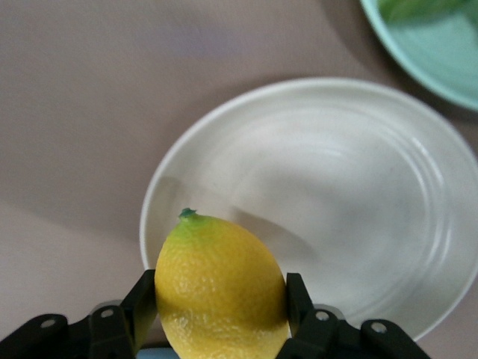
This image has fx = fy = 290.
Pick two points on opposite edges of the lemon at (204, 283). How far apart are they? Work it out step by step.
Real size ≈ 5.9 cm
Edges: (154, 283), (284, 283)
Size in pixels = 284 − 154 = 130 px
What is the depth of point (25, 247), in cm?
20.0
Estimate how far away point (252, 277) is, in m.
0.123
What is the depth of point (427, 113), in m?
0.140
